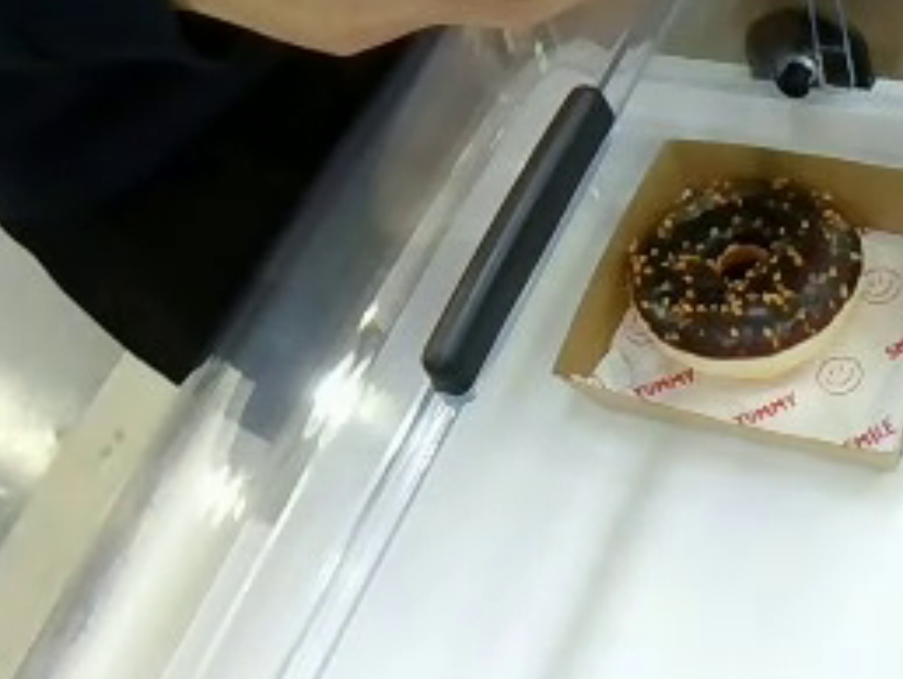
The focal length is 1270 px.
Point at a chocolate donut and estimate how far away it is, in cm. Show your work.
Position in the image: (750, 267)
Endpoints: (631, 273), (859, 273)
Size in the image = 859 - 631 = 228 px
True size ~ 9.1 cm
Depth = focal length * true size / size in the image = 1270 * 9.1 / 228 = 50.7 cm
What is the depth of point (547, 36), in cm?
38.1
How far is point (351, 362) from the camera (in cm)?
32.8
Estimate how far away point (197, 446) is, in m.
0.337
